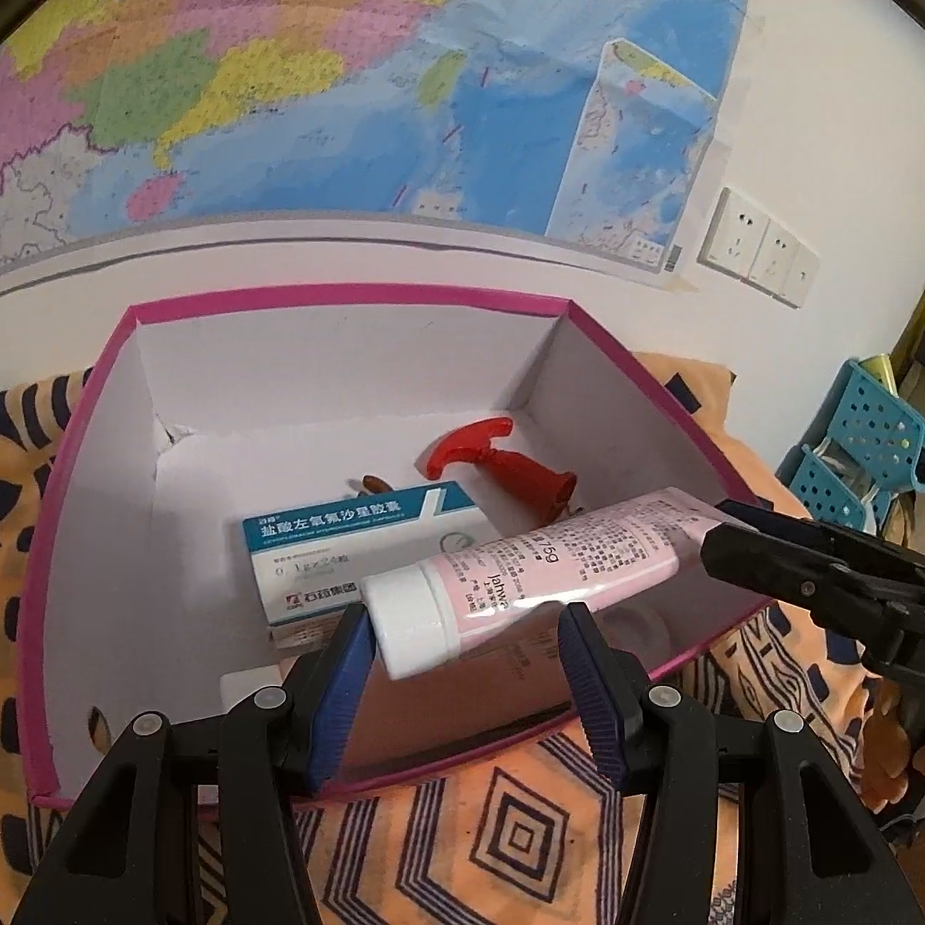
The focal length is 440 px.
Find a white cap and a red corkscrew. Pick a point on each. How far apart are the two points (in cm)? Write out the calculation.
White cap: pixel (411, 624), depth ~ 11.1 cm
Red corkscrew: pixel (509, 469), depth ~ 28.1 cm
Gap in the image plane ~ 6.7 cm
Depth gap = 28.1 - 11.1 = 17.0 cm
Straight-line distance = sqrt(gap in the image plane**2 + depth gap**2) = sqrt(6.7**2 + 17.0**2) = 18.3 cm
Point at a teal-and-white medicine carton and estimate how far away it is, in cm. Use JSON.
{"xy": [353, 556], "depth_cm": 18.4}
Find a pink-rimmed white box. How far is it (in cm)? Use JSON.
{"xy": [353, 295], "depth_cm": 23.0}
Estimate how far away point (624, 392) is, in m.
0.257
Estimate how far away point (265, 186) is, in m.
0.191
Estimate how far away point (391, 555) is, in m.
0.191
